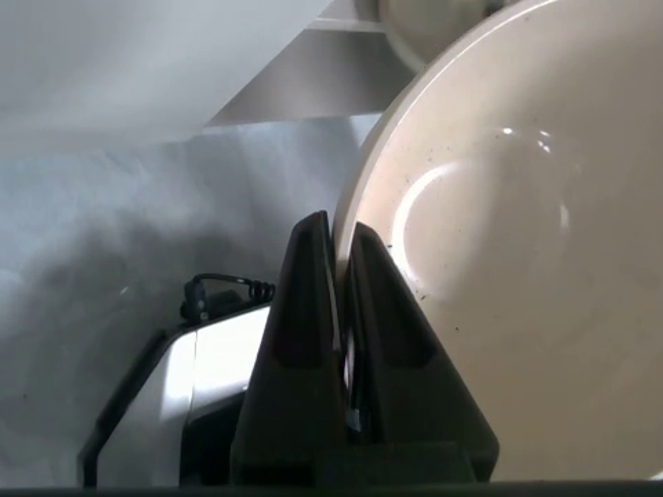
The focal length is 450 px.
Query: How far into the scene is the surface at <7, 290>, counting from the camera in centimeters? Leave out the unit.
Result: 56.7
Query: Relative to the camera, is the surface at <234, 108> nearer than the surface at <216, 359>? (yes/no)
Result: No
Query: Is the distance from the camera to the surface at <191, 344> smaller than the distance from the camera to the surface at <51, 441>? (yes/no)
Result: Yes
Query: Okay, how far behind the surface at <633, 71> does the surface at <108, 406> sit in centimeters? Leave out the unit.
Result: 33.0
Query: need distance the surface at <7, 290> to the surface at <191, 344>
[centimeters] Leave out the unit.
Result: 29.5
